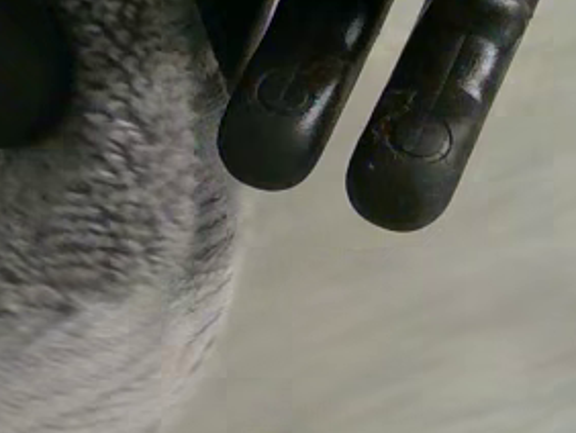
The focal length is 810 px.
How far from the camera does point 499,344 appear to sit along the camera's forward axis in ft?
1.952

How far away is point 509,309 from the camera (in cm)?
59.4

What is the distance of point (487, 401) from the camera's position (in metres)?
0.597

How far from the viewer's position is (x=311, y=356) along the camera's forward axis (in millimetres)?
582

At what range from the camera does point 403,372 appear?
589 mm

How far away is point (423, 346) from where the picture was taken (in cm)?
59.0

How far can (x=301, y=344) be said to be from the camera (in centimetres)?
58.0
